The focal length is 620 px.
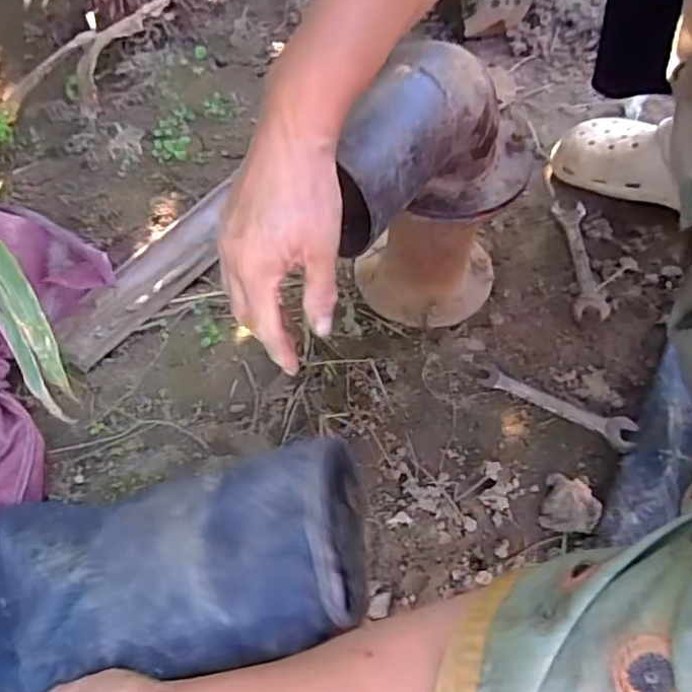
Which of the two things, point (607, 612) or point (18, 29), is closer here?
point (607, 612)

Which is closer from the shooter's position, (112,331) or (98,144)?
(112,331)

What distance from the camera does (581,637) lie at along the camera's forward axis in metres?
0.251

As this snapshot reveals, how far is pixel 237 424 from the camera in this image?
601 mm

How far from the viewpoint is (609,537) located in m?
0.537

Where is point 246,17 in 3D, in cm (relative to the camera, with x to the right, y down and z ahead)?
(-15.1, -48.4, 96.3)

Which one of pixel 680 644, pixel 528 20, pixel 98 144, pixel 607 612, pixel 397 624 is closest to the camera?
pixel 680 644

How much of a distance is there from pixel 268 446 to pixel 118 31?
0.661 meters

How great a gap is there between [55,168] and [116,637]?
2.003ft

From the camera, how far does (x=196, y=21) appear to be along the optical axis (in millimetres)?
999

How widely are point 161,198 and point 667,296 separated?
594 mm

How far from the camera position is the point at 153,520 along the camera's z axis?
0.413m

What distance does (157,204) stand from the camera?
0.765 metres

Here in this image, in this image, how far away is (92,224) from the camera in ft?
2.385

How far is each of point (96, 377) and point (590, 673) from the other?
1.760ft

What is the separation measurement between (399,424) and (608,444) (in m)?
0.197

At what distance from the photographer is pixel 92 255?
0.617m

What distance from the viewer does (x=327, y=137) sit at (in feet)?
1.105

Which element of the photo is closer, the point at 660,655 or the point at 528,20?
the point at 660,655

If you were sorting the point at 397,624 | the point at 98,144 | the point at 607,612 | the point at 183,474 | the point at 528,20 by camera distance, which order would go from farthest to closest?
the point at 528,20 > the point at 98,144 > the point at 183,474 > the point at 397,624 > the point at 607,612

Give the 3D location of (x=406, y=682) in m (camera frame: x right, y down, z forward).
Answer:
(0.030, 0.167, 0.295)

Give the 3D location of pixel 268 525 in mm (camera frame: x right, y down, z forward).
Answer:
(-46, 107, 357)

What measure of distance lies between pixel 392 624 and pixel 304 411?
11.40 inches
